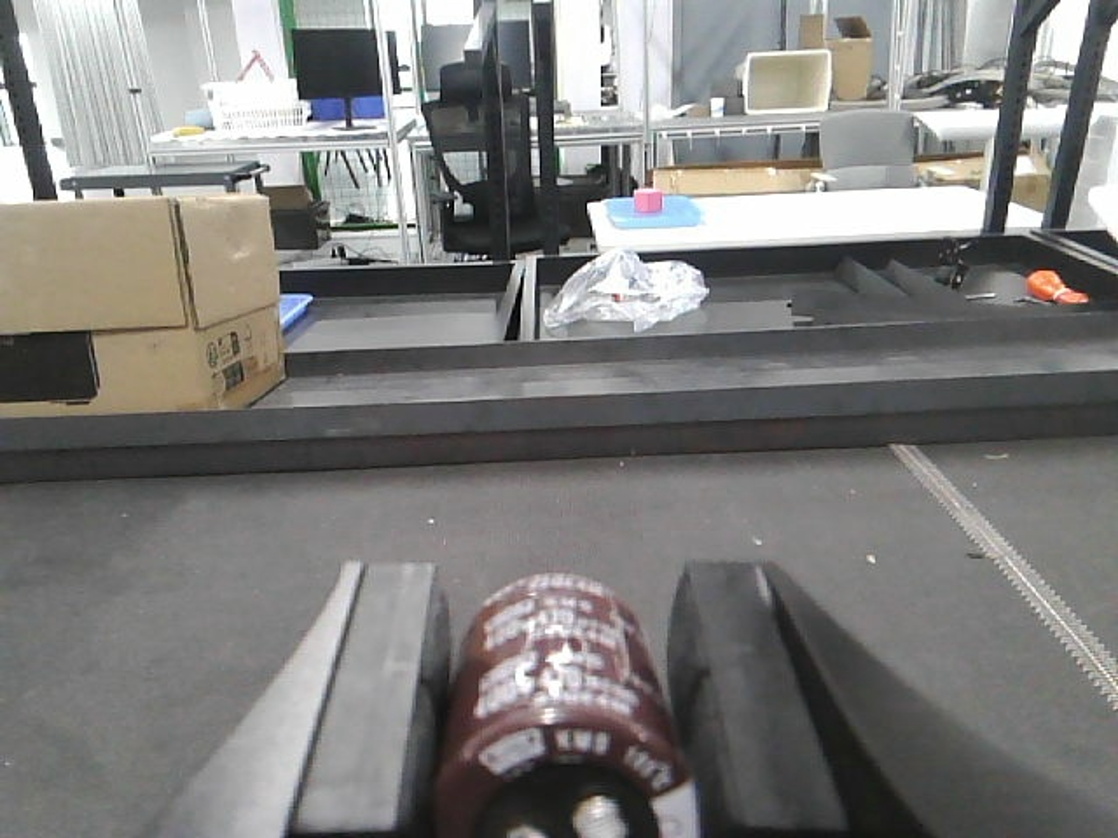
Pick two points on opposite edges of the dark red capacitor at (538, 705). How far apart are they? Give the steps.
Actual size ≈ 2.5 cm
Edges: (449, 705), (666, 705)
Apparent size = 666 − 449 = 217 px
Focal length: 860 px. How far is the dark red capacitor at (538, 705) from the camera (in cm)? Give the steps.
Distance = focal length × actual size ÷ apparent size = 860 × 2.5 ÷ 217 = 9.9 cm
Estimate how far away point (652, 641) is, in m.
0.648
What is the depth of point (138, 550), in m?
0.805
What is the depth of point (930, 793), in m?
0.071
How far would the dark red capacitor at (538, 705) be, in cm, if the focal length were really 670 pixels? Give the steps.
Distance = focal length × actual size ÷ apparent size = 670 × 2.5 ÷ 217 = 7.7 cm
